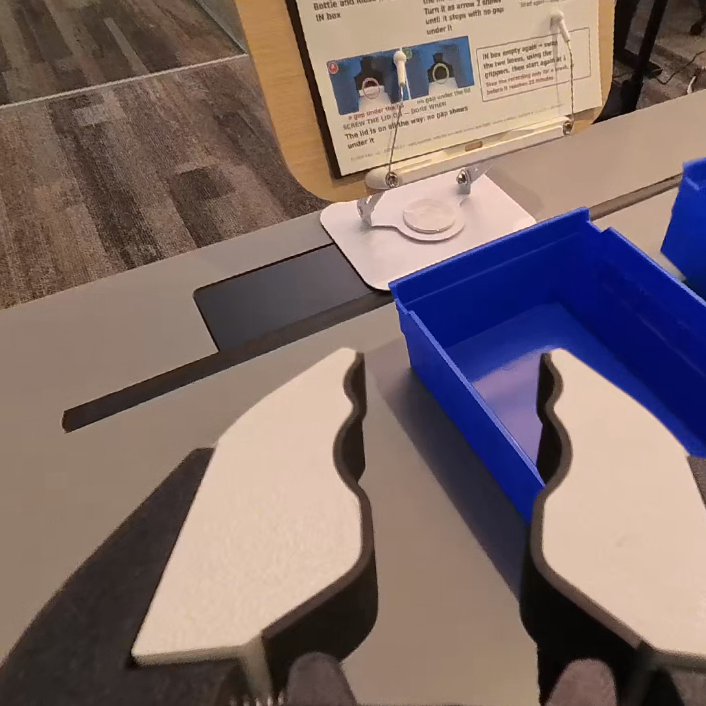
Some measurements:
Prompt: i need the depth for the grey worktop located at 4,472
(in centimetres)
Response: 47.8 centimetres

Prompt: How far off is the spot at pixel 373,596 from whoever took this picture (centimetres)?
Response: 7.5 centimetres

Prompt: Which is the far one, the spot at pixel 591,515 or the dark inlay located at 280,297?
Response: the dark inlay located at 280,297

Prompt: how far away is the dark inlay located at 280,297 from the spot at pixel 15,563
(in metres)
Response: 0.309 metres

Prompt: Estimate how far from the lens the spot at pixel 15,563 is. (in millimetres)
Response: 426 millimetres

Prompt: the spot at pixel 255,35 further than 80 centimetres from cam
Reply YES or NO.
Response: NO

